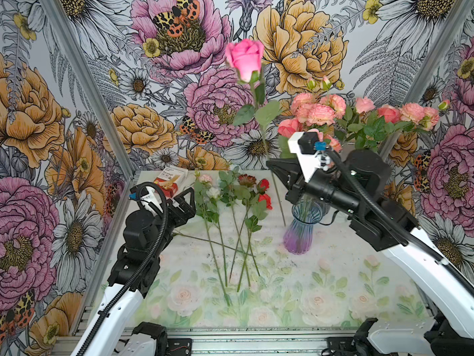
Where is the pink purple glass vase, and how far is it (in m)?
(298, 237), 0.870 m
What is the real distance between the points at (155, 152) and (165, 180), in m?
0.15
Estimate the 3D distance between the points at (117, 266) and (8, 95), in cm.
50.1
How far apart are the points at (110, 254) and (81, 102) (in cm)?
56.6
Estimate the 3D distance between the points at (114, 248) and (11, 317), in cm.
37.5
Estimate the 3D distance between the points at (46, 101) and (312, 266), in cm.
100.3
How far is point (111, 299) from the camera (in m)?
0.47
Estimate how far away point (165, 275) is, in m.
0.91
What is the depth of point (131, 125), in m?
1.08
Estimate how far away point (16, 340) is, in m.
0.64
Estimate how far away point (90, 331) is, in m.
0.44
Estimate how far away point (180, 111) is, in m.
1.03
